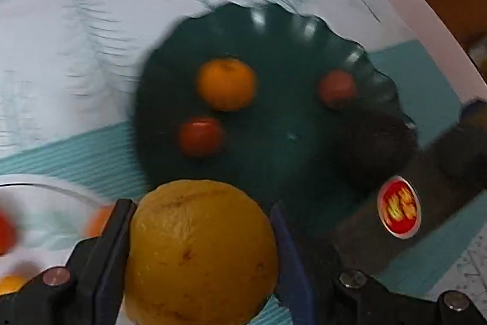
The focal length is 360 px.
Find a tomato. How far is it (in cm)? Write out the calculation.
Pixel: (198, 135)
Edges: (177, 137), (223, 137)
Size in pixels = 223 - 177 = 46 px
Real size ≈ 2.9 cm
Distance = focal length * real size / size in pixels = 360 * 2.9 / 46 = 22.7 cm
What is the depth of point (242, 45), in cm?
29.7
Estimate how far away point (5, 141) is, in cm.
22.3
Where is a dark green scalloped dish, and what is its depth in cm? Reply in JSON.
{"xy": [276, 144], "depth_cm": 26.3}
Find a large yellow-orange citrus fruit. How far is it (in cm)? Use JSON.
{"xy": [198, 260], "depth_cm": 8.7}
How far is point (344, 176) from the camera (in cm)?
25.3
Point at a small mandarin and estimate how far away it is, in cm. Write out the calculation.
Pixel: (226, 83)
Edges: (195, 86), (256, 83)
Size in pixels = sqrt((256 - 195)^2 + (86 - 83)^2) = 61 px
Real size ≈ 4.3 cm
Distance = focal length * real size / size in pixels = 360 * 4.3 / 61 = 25.4 cm
